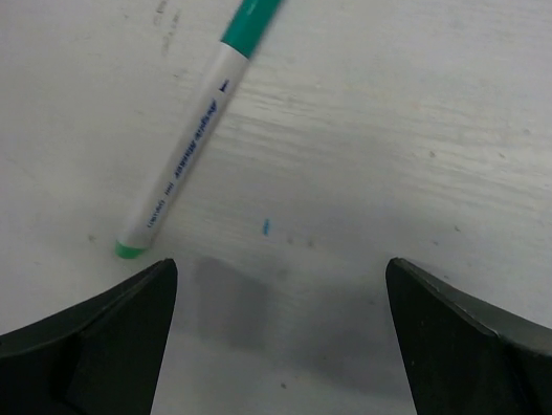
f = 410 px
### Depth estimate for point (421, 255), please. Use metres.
about 0.146 m

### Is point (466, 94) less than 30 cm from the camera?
yep

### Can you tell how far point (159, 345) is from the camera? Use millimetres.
about 129 mm

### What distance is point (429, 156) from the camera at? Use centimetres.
about 14.3 cm

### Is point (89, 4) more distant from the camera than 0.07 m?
yep

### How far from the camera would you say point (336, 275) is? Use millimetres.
about 154 mm

